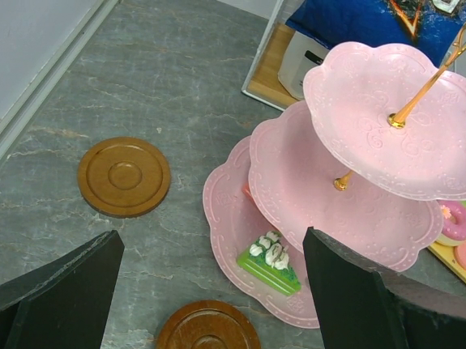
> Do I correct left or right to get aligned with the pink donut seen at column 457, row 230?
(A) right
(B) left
(A)
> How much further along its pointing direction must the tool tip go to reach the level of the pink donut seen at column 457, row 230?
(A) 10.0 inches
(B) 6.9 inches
(B)
